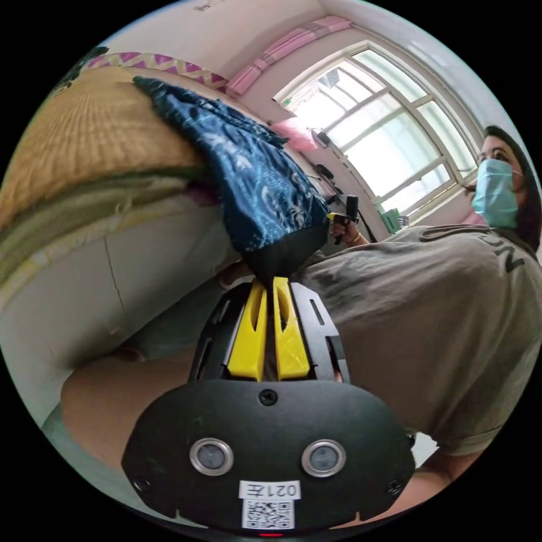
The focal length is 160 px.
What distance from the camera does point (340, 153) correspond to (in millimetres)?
1576

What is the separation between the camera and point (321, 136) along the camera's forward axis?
1.47 meters
